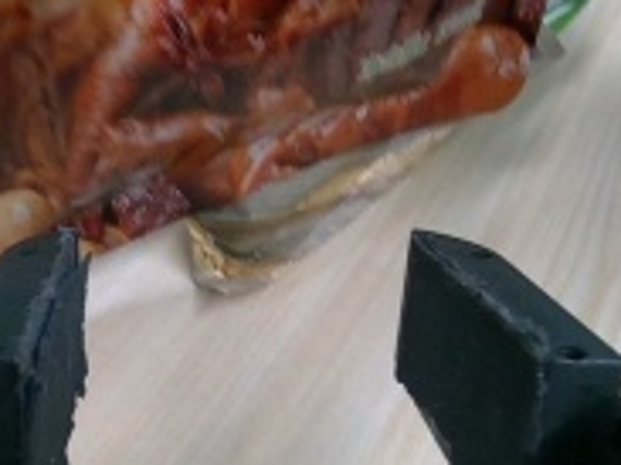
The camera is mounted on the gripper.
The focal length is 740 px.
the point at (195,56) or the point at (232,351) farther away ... point at (232,351)
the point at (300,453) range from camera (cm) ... 18
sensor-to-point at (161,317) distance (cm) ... 20
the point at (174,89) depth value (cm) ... 16
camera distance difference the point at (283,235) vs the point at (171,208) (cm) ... 3
